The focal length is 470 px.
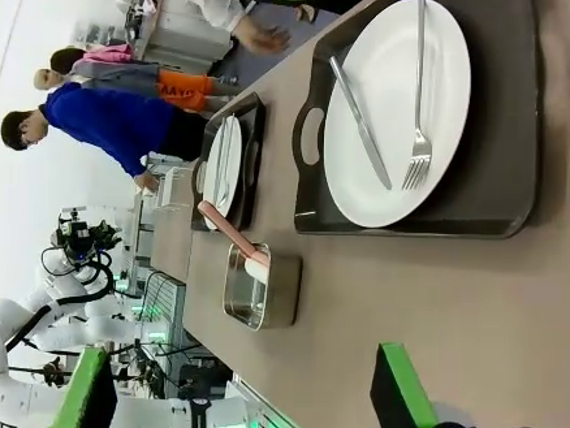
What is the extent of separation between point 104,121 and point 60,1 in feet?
9.36

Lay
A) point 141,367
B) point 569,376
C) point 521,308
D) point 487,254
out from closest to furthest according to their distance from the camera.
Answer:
point 569,376 < point 521,308 < point 487,254 < point 141,367

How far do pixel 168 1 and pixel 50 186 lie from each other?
2092mm

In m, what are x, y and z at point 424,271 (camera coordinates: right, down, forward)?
(0.138, 0.055, 0.448)

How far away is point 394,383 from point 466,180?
1.059 feet

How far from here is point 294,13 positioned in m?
3.09

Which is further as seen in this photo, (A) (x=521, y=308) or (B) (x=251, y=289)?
(B) (x=251, y=289)

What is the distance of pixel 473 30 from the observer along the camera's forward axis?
42.0cm

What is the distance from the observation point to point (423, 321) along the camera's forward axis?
0.44 metres

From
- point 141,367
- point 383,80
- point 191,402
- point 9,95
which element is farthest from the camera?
point 9,95

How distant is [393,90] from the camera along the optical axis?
0.51m

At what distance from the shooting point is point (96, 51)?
3275 millimetres

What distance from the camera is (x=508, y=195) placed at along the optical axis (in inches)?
14.29

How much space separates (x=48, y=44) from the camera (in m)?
4.17

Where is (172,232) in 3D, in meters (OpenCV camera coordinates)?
(-0.599, 0.096, 2.472)

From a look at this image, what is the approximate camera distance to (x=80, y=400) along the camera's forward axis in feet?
0.39

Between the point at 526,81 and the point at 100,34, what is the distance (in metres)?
4.88

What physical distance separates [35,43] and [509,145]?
489.4 cm

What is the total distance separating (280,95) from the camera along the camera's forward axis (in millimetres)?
849

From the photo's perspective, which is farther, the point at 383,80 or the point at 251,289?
the point at 251,289

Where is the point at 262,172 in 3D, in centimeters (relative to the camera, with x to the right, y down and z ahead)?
(-4.2, -7.8, 88.0)

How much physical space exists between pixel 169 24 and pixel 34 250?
8.189 feet

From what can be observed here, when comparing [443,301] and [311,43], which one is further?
[311,43]
